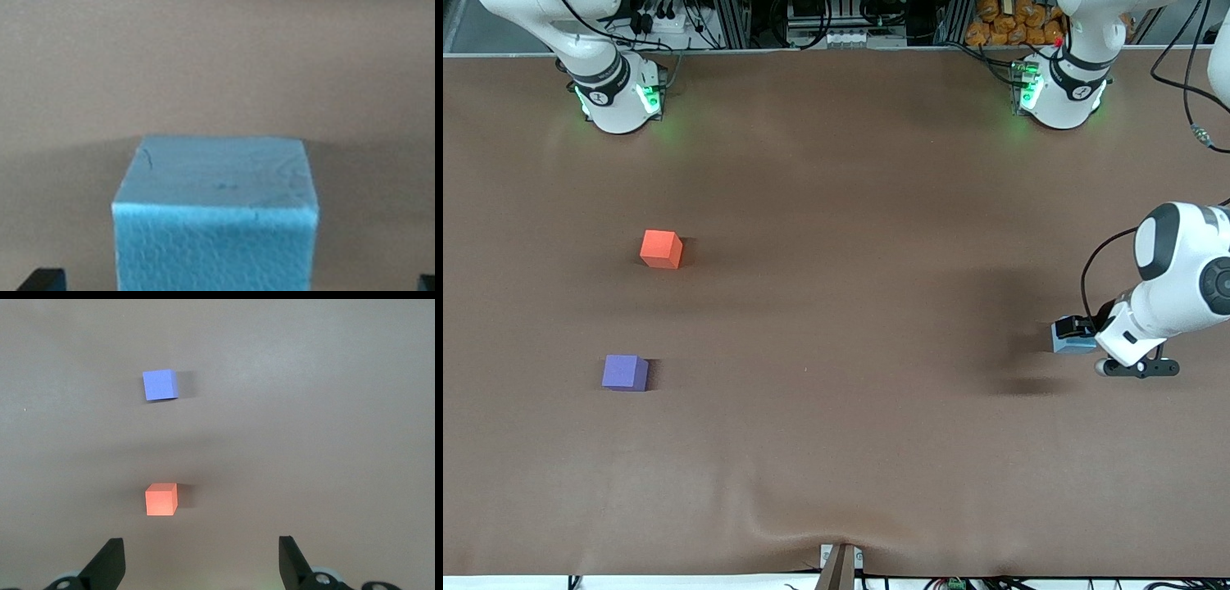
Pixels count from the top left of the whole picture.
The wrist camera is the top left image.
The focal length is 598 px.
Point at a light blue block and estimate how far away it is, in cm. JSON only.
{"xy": [216, 279], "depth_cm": 17.1}
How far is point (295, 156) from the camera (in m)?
0.209
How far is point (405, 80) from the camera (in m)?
0.224
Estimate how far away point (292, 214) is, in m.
0.168
